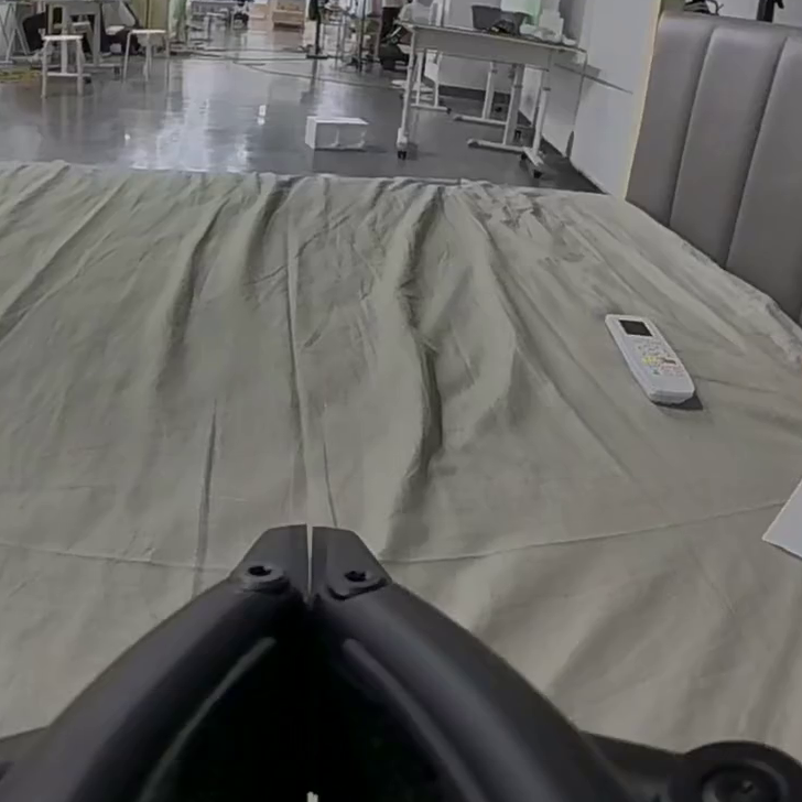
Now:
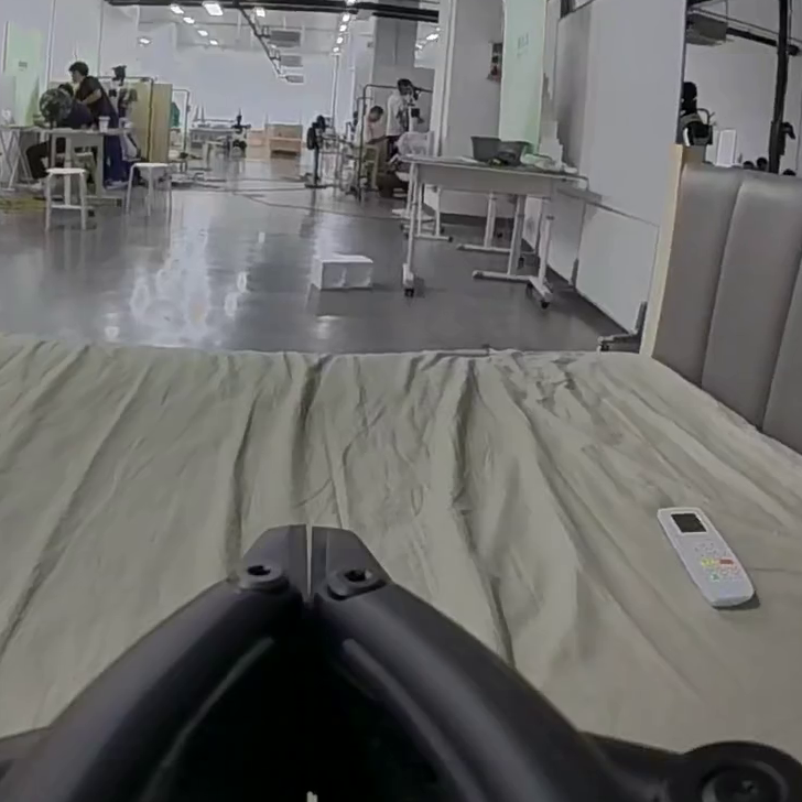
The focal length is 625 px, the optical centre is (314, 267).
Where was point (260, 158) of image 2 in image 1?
[262, 30]
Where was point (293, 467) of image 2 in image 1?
[249, 256]
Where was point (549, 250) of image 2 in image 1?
[545, 122]
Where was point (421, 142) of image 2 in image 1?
[424, 14]
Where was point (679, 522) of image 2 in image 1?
[626, 326]
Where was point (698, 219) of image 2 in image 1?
[673, 63]
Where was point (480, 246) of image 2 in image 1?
[478, 117]
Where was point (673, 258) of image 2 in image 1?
[647, 102]
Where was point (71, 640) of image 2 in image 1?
[17, 383]
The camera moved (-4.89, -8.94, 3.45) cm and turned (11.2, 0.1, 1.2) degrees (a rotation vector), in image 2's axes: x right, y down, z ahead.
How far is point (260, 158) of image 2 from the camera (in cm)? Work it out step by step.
In image 1: (262, 30)
Lens distortion: too large to triangulate
Depth by eye ≈ 694.5 cm
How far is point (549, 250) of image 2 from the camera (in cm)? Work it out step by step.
In image 1: (545, 122)
Lens distortion: too large to triangulate
Depth by eye ≈ 384.6 cm
